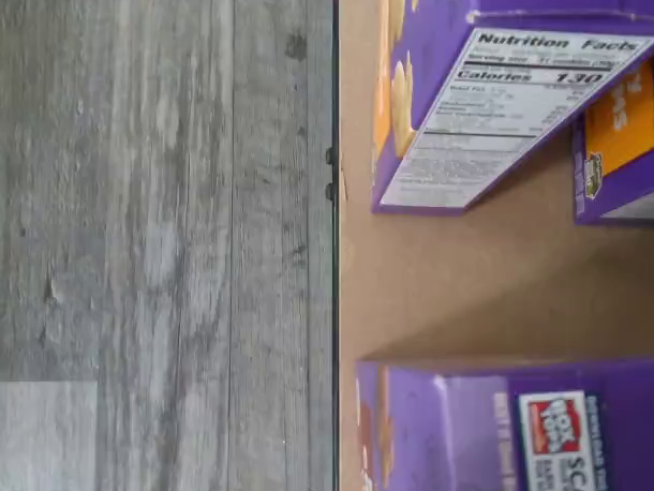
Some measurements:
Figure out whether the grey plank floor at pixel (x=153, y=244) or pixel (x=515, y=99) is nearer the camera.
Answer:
Pixel (x=515, y=99)
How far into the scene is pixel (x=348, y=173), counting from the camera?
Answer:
337 millimetres
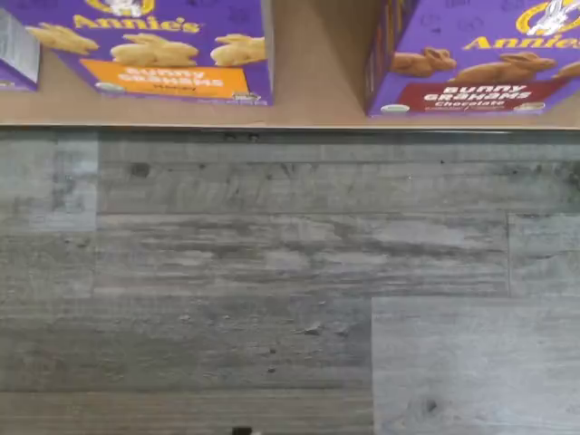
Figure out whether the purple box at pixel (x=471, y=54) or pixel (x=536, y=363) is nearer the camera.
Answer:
The purple box at pixel (x=471, y=54)
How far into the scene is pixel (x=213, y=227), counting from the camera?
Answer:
494 millimetres
